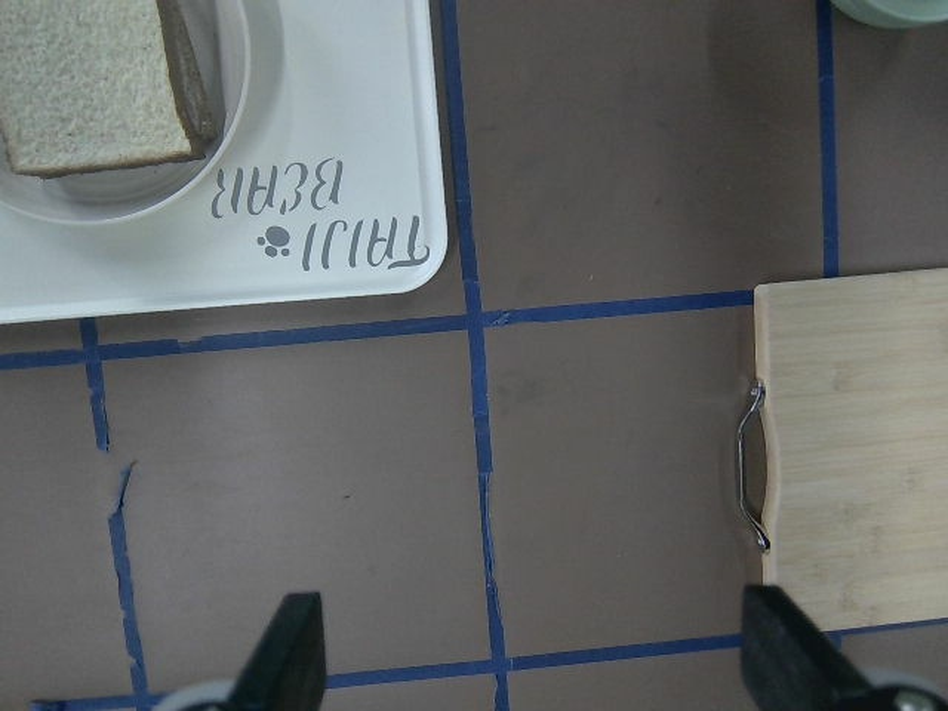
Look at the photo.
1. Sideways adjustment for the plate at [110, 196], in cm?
23.8 cm to the left
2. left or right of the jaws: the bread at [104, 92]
Left
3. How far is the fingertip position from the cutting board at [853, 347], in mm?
About 374 mm
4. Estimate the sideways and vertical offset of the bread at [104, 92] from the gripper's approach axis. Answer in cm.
22.0 cm to the left, 17.9 cm up
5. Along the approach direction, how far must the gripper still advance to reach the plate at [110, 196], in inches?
About 10.9 in
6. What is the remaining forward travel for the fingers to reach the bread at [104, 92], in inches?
About 9.6 in
